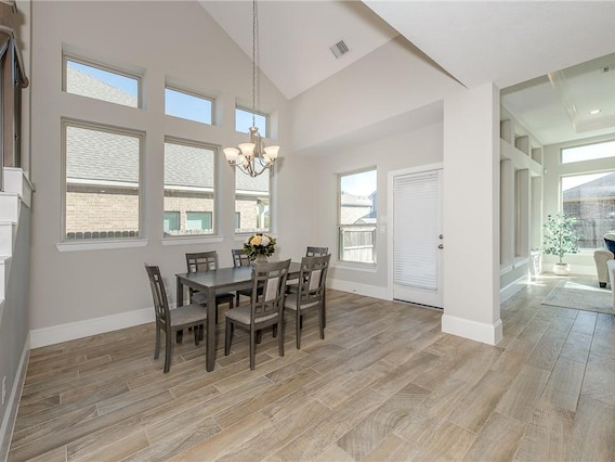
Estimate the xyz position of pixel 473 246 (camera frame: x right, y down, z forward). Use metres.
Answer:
(1.90, 0.18, 3.36)

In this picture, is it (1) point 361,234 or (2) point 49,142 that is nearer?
(2) point 49,142

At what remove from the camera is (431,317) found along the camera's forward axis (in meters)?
4.09

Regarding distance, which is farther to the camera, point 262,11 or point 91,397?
point 262,11

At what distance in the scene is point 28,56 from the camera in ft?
9.84

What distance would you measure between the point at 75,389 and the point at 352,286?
4.31 meters

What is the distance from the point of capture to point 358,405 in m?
2.12

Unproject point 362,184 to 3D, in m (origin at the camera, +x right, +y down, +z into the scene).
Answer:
(1.05, -0.89, 5.60)

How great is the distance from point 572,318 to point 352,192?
3.78 meters

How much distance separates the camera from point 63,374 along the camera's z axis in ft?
8.19

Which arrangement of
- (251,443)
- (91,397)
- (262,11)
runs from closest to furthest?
(251,443) < (91,397) < (262,11)

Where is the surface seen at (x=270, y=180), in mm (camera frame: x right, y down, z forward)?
(-715, -963, 5482)

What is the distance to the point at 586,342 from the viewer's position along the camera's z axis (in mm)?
3234

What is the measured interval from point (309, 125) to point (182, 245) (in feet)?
10.0

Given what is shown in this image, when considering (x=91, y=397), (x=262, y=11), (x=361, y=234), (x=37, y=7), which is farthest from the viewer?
(x=361, y=234)

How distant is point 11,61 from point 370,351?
3.85 metres

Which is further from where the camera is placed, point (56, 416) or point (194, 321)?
point (194, 321)

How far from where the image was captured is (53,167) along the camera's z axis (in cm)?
322

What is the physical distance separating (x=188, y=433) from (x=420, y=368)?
1.98 meters

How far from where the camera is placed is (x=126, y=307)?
3.71m

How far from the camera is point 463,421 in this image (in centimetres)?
195

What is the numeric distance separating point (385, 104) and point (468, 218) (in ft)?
6.33

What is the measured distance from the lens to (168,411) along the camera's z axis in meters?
2.02
